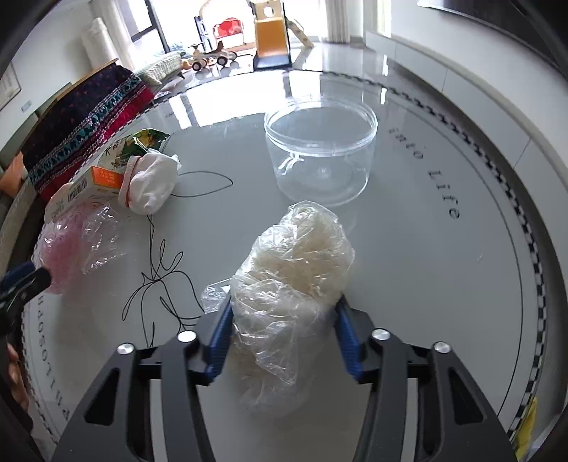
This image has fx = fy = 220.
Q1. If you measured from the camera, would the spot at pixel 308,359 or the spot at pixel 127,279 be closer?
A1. spot at pixel 308,359

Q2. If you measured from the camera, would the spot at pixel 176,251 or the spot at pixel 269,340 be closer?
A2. spot at pixel 269,340

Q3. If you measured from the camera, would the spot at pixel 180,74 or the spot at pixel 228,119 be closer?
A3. spot at pixel 228,119

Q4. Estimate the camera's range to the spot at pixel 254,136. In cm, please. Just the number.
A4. 22.0

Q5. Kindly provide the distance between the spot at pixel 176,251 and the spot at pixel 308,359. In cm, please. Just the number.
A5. 12.5

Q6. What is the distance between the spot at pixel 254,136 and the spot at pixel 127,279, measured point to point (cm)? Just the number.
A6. 19.2

